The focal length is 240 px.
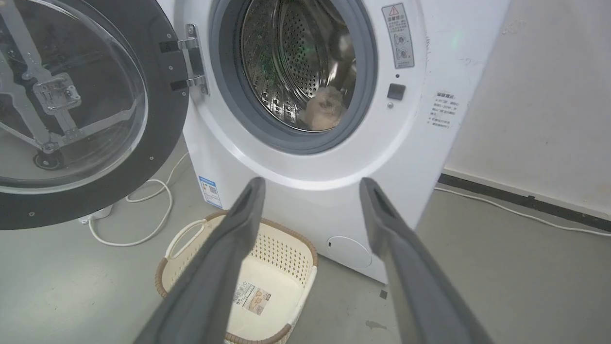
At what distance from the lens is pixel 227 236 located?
0.08m

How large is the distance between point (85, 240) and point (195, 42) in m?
0.69

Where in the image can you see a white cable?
[170, 203]

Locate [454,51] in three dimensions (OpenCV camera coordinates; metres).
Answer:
(0.180, -0.145, 0.281)

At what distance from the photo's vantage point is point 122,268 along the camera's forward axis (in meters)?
0.63

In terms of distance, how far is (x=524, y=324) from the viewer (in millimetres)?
529

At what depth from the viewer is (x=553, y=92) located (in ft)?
2.10

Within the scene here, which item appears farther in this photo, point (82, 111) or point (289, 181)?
point (289, 181)

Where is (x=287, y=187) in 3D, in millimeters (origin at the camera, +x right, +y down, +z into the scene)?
(-41, 37, 557)

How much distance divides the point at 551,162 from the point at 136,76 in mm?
1128

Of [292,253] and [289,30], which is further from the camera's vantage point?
[289,30]

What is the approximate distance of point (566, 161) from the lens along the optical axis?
0.70 meters

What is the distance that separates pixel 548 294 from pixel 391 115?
67.9cm

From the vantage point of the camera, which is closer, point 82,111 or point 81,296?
point 82,111

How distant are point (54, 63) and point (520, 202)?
4.168 ft

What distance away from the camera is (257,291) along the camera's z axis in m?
0.58

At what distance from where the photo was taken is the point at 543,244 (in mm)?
709

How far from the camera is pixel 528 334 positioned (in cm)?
51.2
